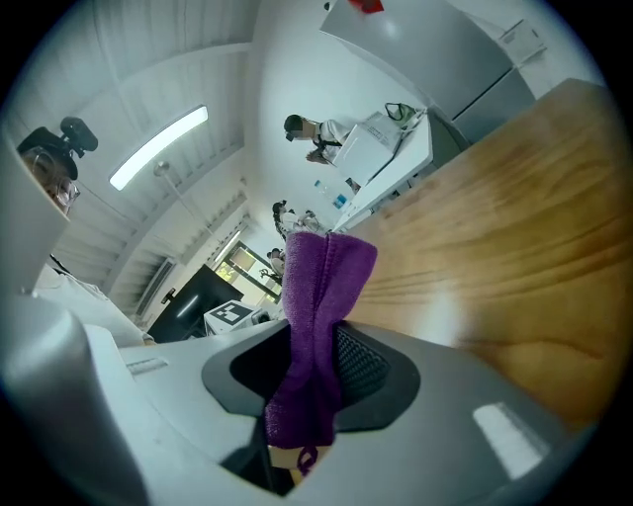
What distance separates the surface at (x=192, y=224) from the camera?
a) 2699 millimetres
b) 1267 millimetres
a

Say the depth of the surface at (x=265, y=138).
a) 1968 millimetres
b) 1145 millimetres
a

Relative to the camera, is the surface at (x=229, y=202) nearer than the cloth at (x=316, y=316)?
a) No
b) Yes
a

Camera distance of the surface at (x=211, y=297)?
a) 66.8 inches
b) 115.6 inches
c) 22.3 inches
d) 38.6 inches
a

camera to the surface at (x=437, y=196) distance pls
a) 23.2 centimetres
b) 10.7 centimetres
a

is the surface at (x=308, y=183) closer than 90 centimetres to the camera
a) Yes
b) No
b

